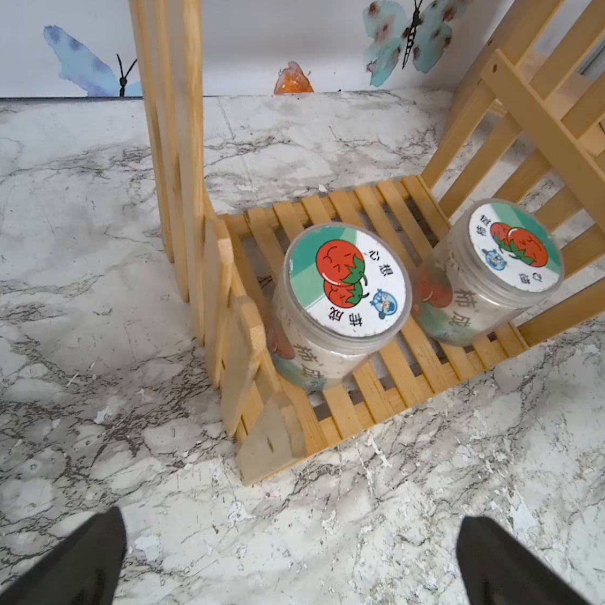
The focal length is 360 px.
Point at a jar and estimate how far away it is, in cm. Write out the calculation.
Location: (340, 304)
Edge pixels: (286, 253), (370, 353)
Apparent size = √((370 − 286)² + (353 − 253)²) = 131 px
Real size ≈ 7.5 cm
Depth = focal length × real size ÷ apparent size = 360 × 7.5 ÷ 131 = 20.6 cm
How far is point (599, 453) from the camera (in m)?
0.339
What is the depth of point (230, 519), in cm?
25.1
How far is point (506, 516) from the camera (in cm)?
29.5
